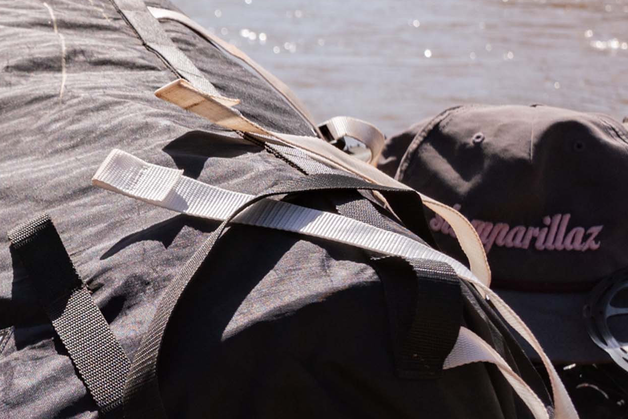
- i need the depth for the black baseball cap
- The depth of the black baseball cap is 1.372 m.
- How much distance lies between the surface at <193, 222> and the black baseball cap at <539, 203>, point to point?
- The direct distance between the surface at <193, 222> and the black baseball cap at <539, 203> works out to 0.471 m.
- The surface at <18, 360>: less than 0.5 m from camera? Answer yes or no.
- No
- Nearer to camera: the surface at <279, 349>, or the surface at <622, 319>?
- Measured from the camera, the closer of the surface at <279, 349> and the surface at <622, 319> is the surface at <279, 349>.
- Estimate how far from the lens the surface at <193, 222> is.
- The camera's distance to the surface at <193, 222> comes out to 0.985 m.
